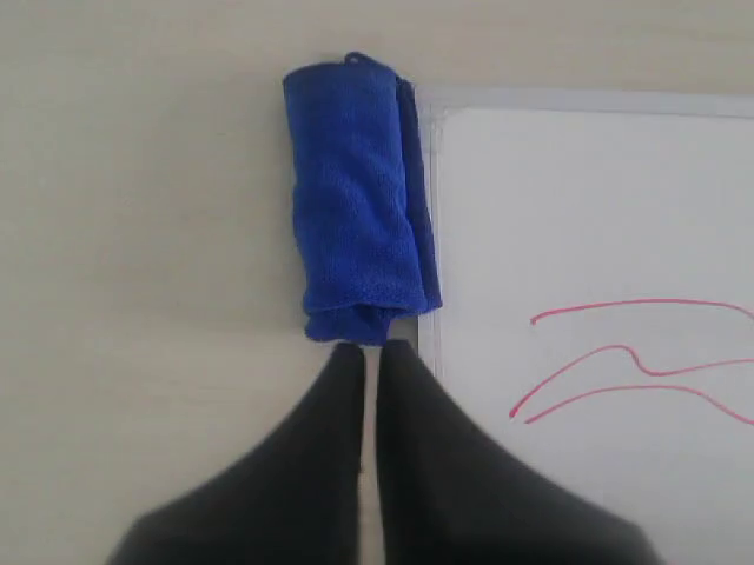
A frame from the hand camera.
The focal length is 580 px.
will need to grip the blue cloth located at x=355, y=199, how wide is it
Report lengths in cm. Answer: 7.7 centimeters
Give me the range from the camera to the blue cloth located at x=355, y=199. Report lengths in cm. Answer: 31.0 centimeters
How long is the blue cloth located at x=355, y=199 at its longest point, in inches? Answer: 6.4 inches
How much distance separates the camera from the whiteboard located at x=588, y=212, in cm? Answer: 35.9 centimeters
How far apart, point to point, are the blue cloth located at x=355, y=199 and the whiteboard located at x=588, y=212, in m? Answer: 0.150 meters
